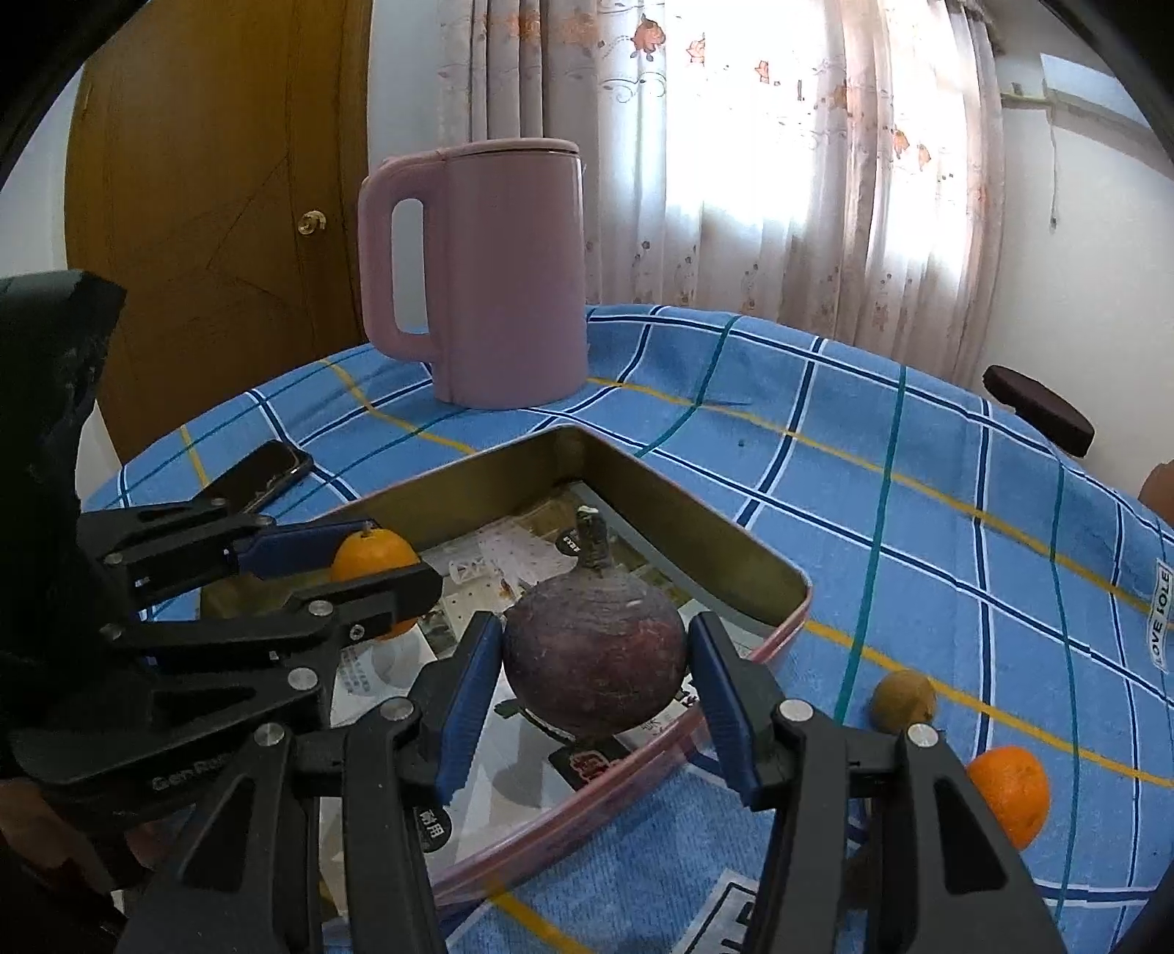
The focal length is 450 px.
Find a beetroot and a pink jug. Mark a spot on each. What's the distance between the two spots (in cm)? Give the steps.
Beetroot: pixel (593, 657), depth ≈ 10.0 cm
Pink jug: pixel (503, 203), depth ≈ 26.2 cm
Offset in the image plane ≈ 25.6 cm
Depth offset = 26.2 - 10.0 = 16.2 cm
Straight-line distance = √(offset in the image plane² + depth offset²) = √(25.6² + 16.2²) = 30.3 cm
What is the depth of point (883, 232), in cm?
105.2
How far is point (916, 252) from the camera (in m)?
1.165
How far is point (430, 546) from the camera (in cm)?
21.6
